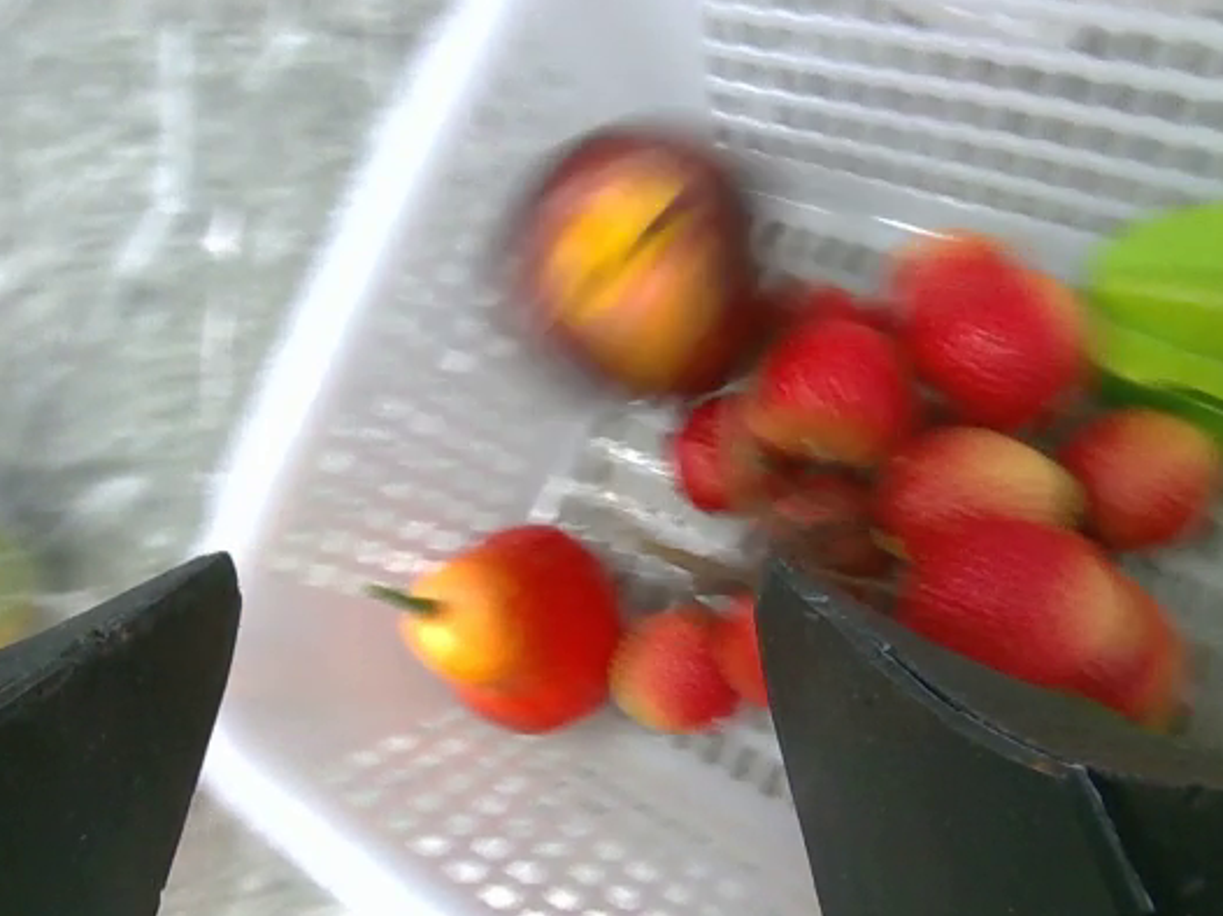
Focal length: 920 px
If you stood in front of the camera facing into its lens, which hand would be on the side of the red fruit at pixel 828,398: left or right? Left
To guard the red fruit at pixel 828,398 against a sideways collision with the red-yellow fruit at pixel 1149,473, on which side of the red fruit at pixel 828,398 should a bumper go, left or right? Right
